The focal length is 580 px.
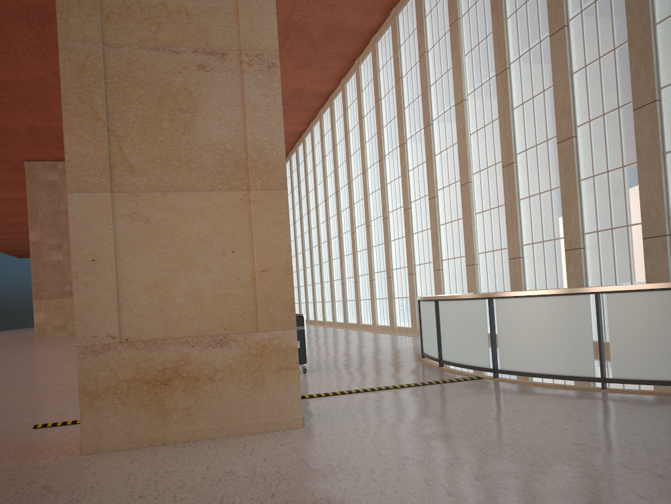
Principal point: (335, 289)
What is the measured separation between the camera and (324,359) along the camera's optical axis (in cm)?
1804

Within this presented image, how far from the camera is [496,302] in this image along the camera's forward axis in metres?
11.8

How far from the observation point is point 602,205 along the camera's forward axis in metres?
17.3

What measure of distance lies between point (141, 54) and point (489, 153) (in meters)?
17.6

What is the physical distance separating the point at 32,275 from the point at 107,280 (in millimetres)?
55494

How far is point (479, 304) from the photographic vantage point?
12277 mm

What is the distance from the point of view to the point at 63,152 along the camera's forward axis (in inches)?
2152

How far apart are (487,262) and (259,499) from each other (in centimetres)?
1984

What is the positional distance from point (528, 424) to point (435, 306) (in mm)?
6586

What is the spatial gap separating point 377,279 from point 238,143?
28657 mm

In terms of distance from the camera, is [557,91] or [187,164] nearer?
[187,164]

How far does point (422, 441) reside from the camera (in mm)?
7259

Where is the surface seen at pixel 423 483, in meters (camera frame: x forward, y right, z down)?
(5.68, 0.86, 1.89)

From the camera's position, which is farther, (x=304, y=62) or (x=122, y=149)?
(x=304, y=62)

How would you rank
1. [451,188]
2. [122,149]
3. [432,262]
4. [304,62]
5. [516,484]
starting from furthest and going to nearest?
[304,62]
[432,262]
[451,188]
[122,149]
[516,484]

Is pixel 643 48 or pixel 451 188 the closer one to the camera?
pixel 643 48

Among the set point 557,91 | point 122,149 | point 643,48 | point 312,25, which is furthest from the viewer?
point 312,25

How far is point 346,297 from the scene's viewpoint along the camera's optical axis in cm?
4352

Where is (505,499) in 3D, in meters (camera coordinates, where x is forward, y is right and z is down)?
(5.11, 1.50, 1.84)

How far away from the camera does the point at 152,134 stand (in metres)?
8.16

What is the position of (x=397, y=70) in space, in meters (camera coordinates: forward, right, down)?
(31.36, 3.35, -11.85)

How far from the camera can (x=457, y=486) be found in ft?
18.1

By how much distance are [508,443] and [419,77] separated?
25491 millimetres
